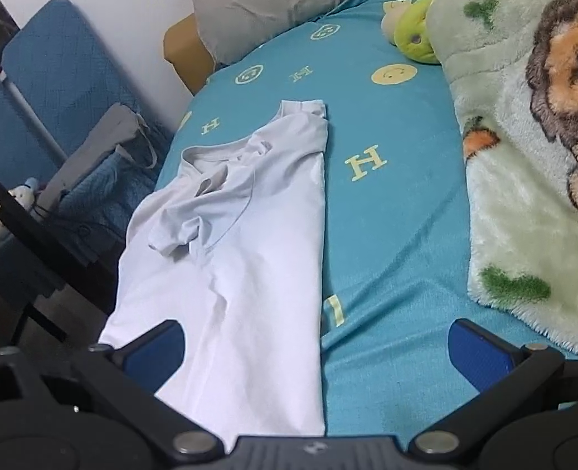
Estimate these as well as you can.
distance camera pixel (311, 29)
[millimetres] Approximately 921 millimetres.
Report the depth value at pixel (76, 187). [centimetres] Approximately 102.1 centimetres.
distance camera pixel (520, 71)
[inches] Approximately 11.4 inches.
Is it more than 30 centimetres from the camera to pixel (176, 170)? Yes.
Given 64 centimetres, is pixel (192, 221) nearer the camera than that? Yes.
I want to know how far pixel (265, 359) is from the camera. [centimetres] Approximately 31.9 centimetres.
